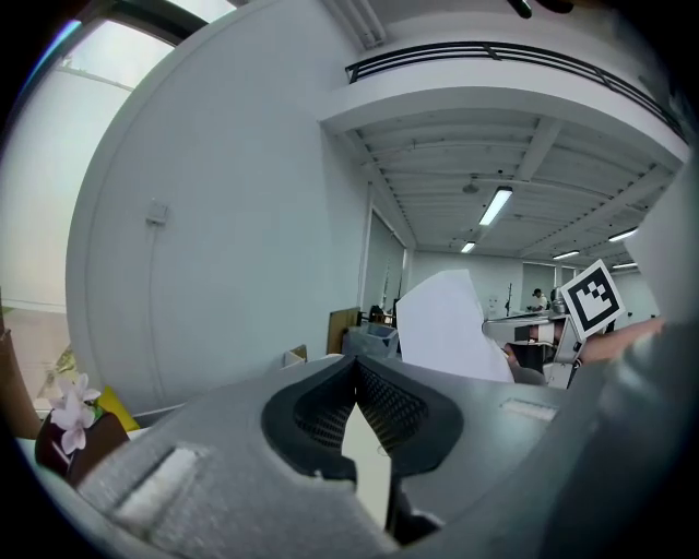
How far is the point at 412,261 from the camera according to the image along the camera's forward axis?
5269 mm

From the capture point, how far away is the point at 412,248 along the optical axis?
506.4cm

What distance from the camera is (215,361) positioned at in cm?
65.9

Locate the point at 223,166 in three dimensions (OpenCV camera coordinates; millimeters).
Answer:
(-640, -546, 608)

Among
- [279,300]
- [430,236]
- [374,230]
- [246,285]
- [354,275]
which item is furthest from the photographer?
[430,236]

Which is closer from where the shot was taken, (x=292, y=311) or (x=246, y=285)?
(x=246, y=285)

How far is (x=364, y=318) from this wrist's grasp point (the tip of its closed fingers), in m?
1.872

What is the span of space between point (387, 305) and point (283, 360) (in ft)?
10.866

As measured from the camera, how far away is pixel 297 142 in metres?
0.977

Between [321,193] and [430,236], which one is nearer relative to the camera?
[321,193]

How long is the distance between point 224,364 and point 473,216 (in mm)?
4125

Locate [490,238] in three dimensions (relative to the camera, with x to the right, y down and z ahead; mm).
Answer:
(3761, -1005, 3626)

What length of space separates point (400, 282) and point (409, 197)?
2.832 metres

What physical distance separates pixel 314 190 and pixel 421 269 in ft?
15.508

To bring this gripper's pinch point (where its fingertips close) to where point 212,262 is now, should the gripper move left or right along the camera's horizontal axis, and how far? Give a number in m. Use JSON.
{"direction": "left", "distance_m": 0.675}

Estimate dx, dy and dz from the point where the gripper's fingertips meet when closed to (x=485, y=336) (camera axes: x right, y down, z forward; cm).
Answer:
(20.7, 4.5, 10.3)

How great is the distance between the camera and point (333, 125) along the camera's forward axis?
1134 millimetres

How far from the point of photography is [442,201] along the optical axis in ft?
8.386

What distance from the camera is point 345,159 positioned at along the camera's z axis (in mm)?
1544

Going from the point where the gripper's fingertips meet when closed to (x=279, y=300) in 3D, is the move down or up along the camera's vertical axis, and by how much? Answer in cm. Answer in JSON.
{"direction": "down", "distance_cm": 11.3}

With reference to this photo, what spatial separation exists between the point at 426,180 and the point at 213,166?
97.65 inches

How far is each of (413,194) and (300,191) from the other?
218.0 centimetres

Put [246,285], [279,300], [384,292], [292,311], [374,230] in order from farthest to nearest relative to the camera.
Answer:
[384,292]
[374,230]
[292,311]
[279,300]
[246,285]

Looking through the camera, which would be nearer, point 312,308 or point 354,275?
point 312,308

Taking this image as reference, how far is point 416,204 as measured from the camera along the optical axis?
2876 millimetres

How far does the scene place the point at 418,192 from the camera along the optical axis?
2465 millimetres

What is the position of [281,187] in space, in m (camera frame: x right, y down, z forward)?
(-0.454, -0.572, 0.942)
